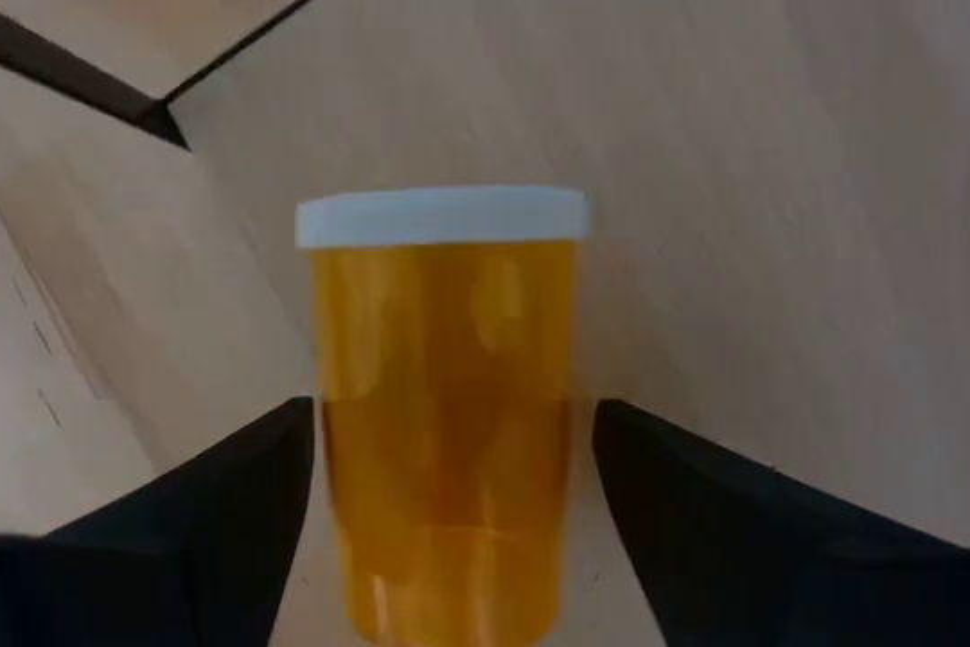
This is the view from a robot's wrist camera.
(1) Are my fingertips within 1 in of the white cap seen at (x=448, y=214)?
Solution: no
